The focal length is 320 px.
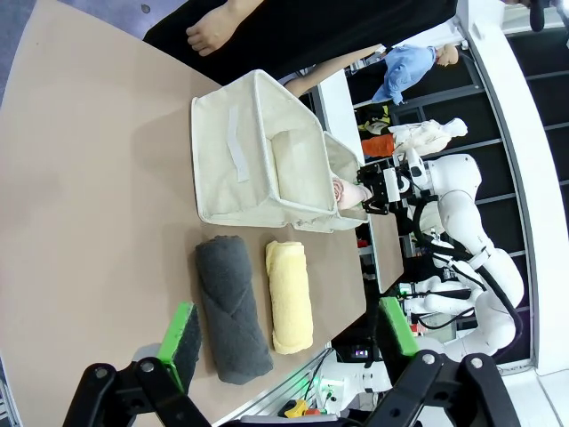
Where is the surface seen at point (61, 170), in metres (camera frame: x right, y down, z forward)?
(-0.241, -0.052, 0.291)

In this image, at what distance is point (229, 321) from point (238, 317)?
0.61 inches

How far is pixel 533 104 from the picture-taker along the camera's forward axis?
3.308 m

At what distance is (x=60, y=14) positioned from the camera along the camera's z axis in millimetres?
284

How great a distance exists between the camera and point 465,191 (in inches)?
27.39

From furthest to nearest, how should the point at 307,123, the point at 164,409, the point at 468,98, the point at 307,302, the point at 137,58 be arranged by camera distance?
the point at 468,98 → the point at 307,123 → the point at 307,302 → the point at 137,58 → the point at 164,409

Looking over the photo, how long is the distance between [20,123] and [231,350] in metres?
0.383

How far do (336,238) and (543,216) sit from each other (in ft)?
12.678

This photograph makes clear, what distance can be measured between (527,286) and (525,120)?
2.248 metres

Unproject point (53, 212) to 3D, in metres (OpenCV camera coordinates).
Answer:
(-0.238, -0.007, 0.276)

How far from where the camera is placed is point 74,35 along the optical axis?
307 millimetres

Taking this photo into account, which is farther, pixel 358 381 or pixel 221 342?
pixel 358 381

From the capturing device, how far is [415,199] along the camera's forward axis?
76.2 cm

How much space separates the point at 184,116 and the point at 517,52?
206.70 inches

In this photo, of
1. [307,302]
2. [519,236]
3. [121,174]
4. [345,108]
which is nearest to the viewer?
[121,174]

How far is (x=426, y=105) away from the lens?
169.34 inches

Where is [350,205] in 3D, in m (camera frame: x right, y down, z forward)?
(0.169, -0.034, 0.799)

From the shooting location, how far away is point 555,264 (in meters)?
3.046

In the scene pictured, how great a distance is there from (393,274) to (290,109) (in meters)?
2.117

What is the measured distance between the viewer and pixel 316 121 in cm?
68.0

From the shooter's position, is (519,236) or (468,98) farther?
(468,98)

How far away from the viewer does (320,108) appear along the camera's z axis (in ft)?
4.197
